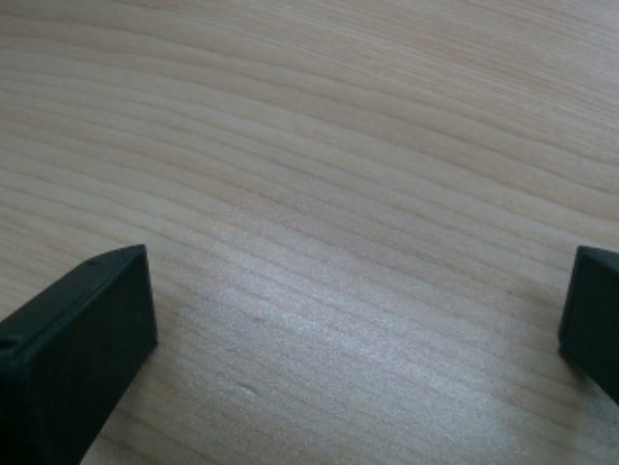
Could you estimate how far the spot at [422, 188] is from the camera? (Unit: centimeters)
Somewhere near 11.7 cm.

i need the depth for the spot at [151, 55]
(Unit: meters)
Somewhere near 0.142 m.

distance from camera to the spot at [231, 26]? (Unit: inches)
Depth: 5.8 in.

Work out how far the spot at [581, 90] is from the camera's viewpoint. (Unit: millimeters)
The spot at [581, 90] sits about 131 mm away.

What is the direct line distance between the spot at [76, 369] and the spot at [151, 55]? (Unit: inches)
Around 4.5 in, point to point.

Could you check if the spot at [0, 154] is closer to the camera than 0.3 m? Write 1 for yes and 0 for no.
1

